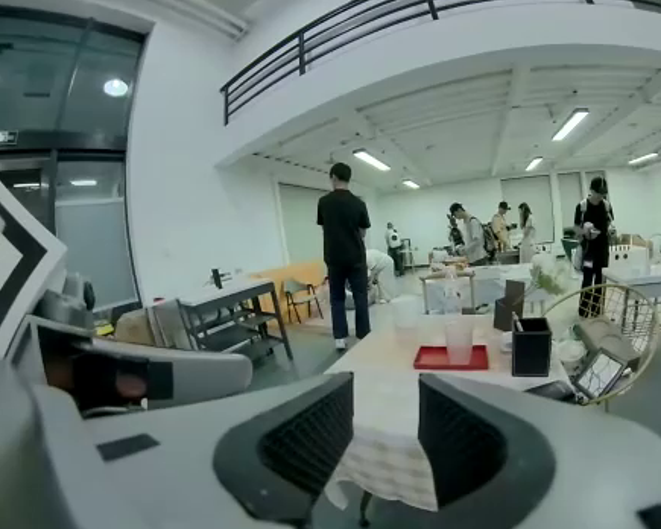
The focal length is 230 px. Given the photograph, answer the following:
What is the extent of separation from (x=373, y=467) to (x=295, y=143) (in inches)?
142.28

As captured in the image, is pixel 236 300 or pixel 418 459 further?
pixel 236 300

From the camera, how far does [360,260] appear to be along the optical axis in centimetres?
196.4

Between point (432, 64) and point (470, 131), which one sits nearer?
point (432, 64)

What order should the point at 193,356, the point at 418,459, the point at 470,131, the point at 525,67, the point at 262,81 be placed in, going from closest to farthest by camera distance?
the point at 193,356 → the point at 418,459 → the point at 525,67 → the point at 262,81 → the point at 470,131

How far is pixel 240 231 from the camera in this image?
10.672 feet

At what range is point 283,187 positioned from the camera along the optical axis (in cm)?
389.6

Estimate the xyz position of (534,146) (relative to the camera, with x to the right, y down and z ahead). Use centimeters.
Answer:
(390.5, -240.2, 308.0)

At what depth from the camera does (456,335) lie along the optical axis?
0.502 m

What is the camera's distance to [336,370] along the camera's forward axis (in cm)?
62.7

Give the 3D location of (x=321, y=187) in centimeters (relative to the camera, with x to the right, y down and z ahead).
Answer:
(-21.8, -155.0, 458.7)

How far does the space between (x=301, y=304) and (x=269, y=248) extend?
1.029 meters

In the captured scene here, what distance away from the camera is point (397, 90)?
1712 mm

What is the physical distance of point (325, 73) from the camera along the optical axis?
6.024 feet

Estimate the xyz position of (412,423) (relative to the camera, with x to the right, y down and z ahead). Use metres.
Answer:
(0.142, 0.307, 0.370)

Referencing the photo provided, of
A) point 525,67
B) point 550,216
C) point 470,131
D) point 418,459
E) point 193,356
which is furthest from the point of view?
point 550,216

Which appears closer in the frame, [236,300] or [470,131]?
[236,300]

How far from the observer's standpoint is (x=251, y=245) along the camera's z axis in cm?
337.5

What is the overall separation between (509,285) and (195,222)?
3.204m

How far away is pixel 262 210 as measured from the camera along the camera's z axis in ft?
11.575

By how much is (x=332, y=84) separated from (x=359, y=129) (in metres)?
0.983

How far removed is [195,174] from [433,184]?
4706 mm

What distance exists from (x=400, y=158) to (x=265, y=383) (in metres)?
4.186
